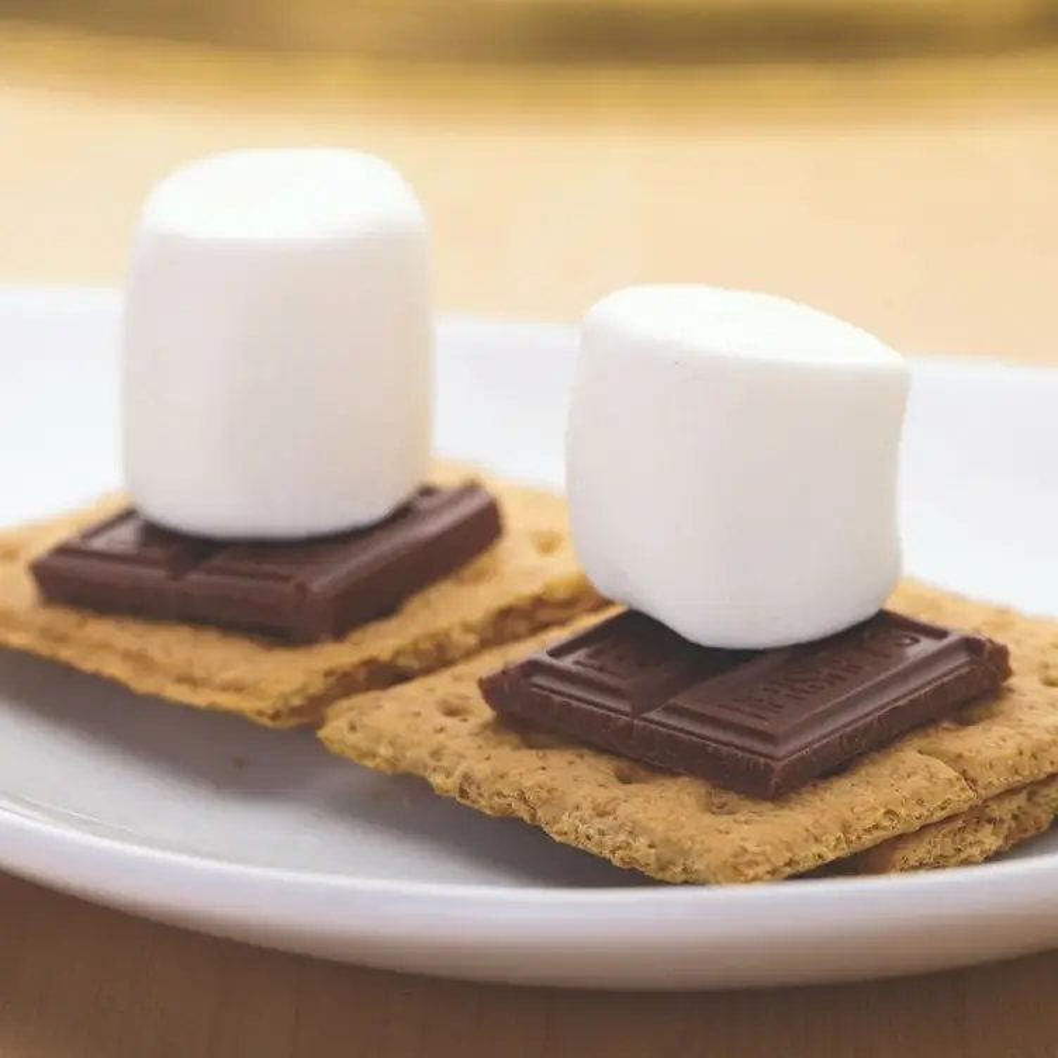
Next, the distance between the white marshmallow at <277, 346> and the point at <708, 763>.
Roughly 0.061 m
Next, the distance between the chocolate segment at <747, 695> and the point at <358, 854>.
Roughly 0.036 m
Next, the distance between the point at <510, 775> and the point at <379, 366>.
Roughly 0.050 m
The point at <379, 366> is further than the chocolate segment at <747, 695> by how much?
Roughly 0.035 m
